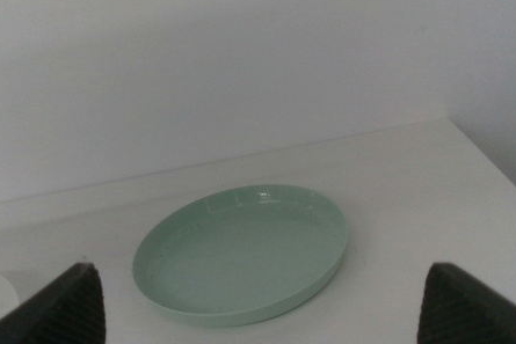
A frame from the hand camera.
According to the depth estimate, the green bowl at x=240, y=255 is 0.453 m from the camera.
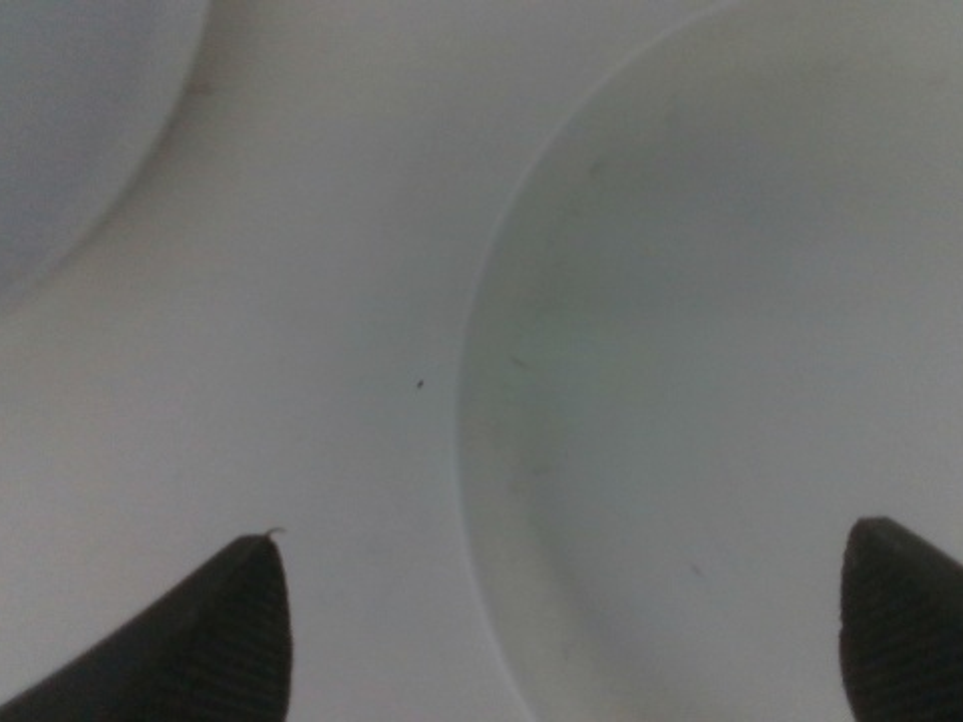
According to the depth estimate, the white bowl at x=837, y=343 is 0.189 m from the camera.
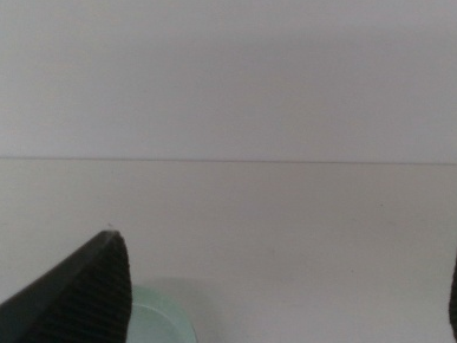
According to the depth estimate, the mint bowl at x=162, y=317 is 0.500 m from the camera.
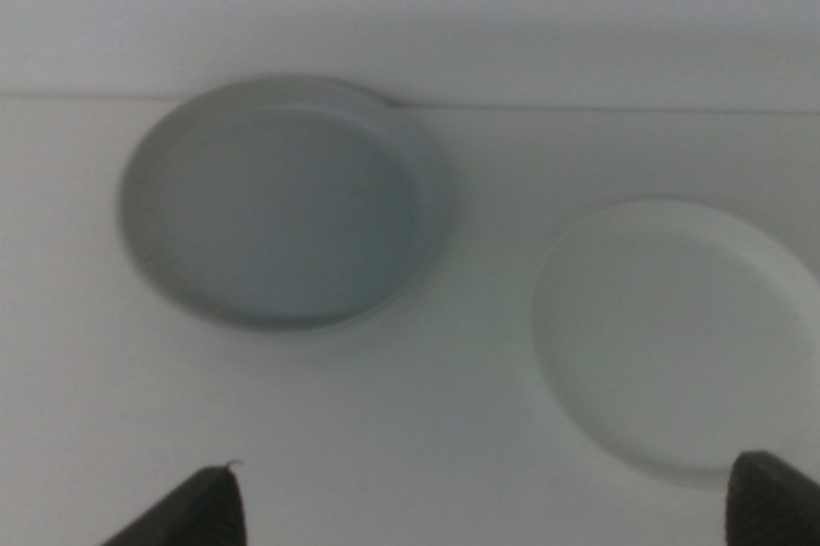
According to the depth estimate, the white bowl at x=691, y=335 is 0.467 m from the camera.
